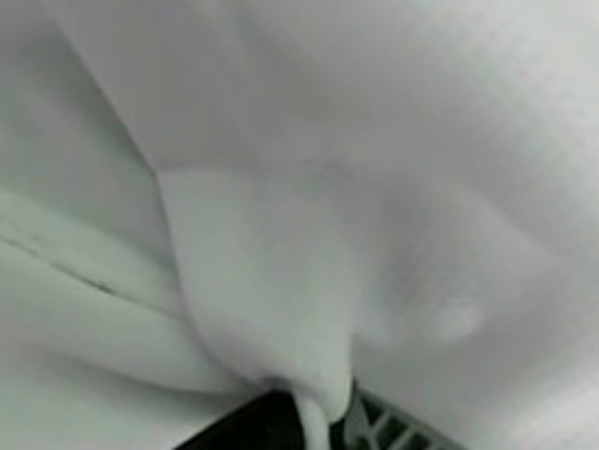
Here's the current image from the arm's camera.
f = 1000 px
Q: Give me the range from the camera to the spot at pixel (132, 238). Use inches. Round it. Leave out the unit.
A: 5
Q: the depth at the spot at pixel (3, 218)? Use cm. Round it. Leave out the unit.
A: 14
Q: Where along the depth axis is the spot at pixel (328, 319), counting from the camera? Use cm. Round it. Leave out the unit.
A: 14
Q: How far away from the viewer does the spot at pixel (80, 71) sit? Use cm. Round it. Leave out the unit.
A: 13
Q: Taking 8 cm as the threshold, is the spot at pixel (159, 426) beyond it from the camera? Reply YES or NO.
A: YES
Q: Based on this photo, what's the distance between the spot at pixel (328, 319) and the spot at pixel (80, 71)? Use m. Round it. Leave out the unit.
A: 0.05
